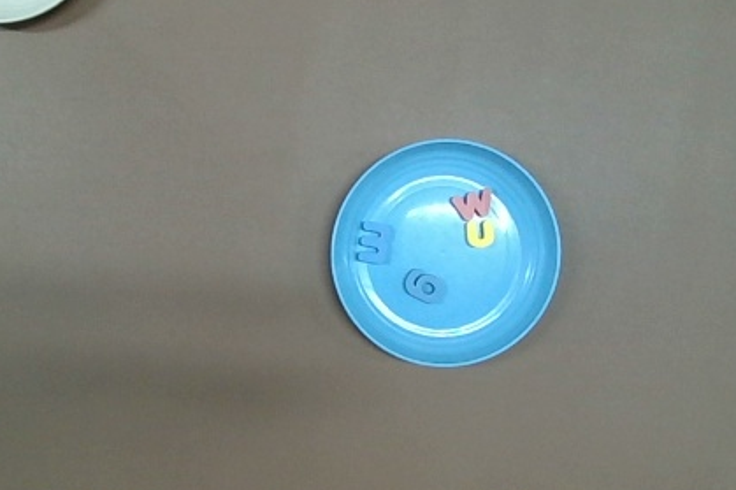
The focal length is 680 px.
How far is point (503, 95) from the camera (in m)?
0.597
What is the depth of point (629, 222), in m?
0.598
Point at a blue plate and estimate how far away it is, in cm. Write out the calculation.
Location: (447, 243)
Endpoints: (331, 252), (559, 252)
Size in pixels = 559 - 331 = 228 px
Real size ≈ 19.7 cm
Distance from the camera = focal length × real size / size in pixels = 680 × 19.7 / 228 = 58.8 cm
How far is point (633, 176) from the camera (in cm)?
59.5
